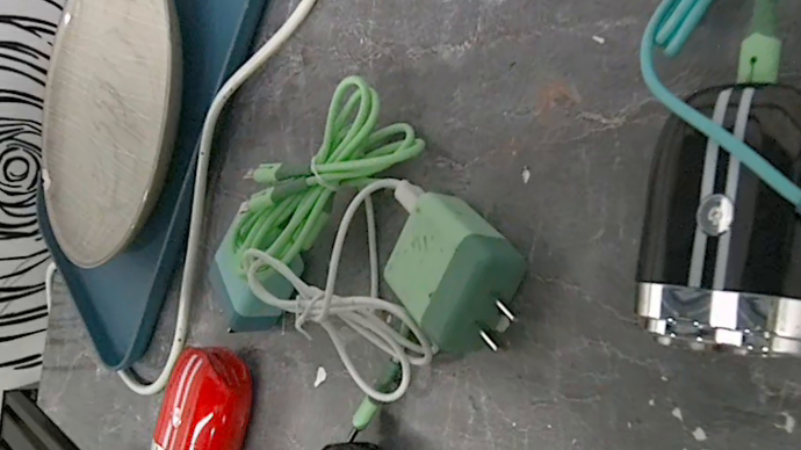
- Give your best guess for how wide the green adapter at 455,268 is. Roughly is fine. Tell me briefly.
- The green adapter at 455,268 has a width of 5 centimetres.
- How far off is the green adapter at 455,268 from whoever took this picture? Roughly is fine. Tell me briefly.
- From the viewpoint of this photo, the green adapter at 455,268 is 28 centimetres away.
